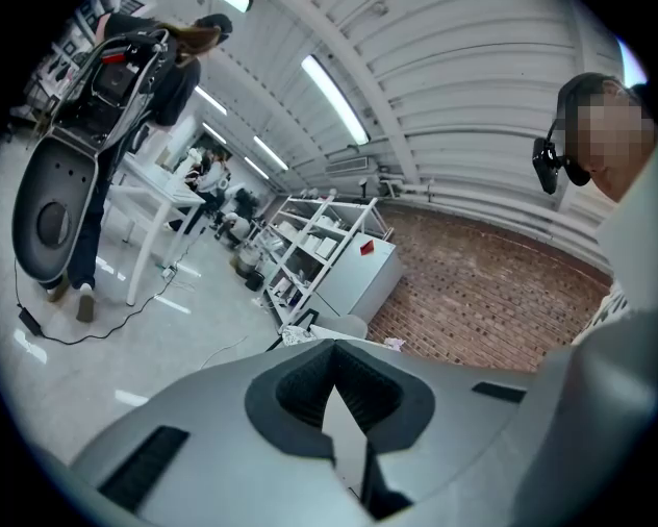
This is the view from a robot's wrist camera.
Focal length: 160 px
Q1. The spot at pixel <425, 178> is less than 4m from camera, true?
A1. yes

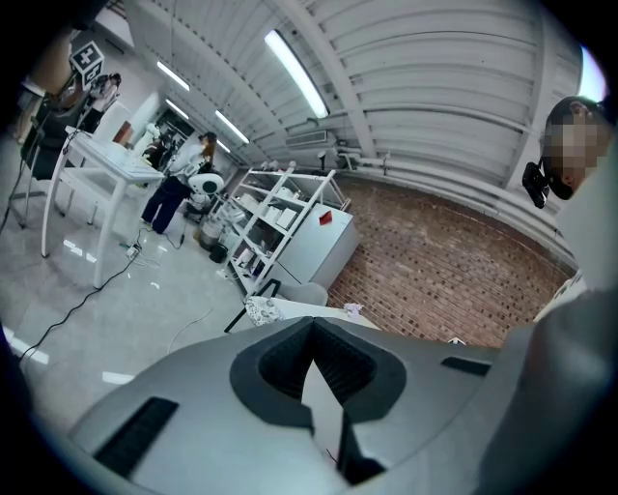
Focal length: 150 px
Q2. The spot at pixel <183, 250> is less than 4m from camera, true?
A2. yes

